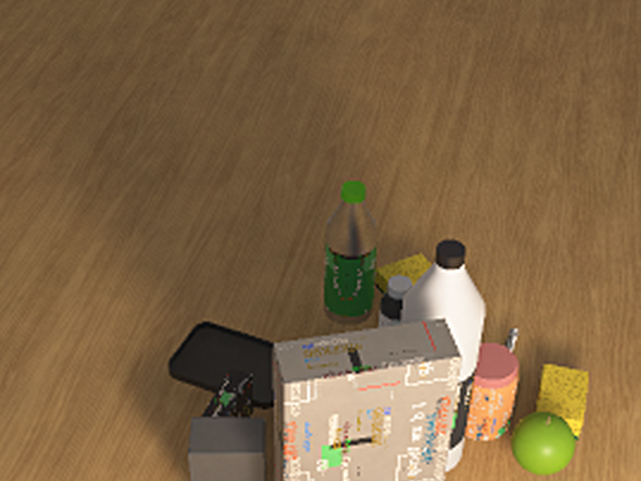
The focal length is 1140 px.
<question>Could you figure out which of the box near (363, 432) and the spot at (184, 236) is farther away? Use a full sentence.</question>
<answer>Of the box near (363, 432) and the spot at (184, 236), the one farther from the camera is the spot at (184, 236).</answer>
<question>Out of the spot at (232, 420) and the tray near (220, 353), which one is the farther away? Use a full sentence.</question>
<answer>Checking the spot at (232, 420) against the tray near (220, 353), the farther from the camera turns out to be the tray near (220, 353).</answer>
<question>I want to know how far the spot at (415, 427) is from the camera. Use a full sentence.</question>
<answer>The scene depth at the spot at (415, 427) is 1.14 meters.</answer>
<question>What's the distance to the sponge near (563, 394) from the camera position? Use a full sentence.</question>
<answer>Measured from the camera, the sponge near (563, 394) is 1.38 meters away.</answer>
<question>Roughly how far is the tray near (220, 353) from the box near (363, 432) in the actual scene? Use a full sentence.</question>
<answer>distance from the tray near (220, 353) to the box near (363, 432) is roughly 0.38 meters</answer>
